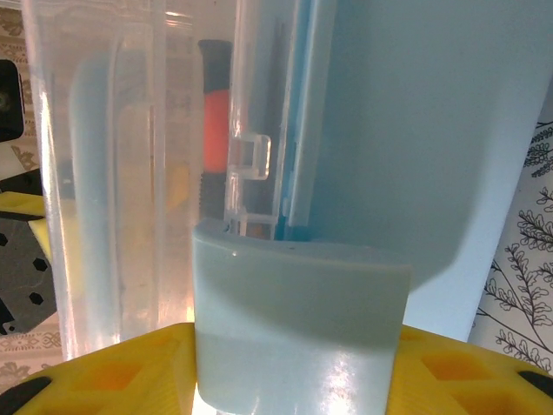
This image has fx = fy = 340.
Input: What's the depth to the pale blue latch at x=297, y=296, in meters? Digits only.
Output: 0.071
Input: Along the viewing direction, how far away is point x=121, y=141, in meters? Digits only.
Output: 0.096
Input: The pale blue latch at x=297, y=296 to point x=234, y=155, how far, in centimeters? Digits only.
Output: 4.4
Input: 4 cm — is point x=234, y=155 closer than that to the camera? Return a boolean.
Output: false
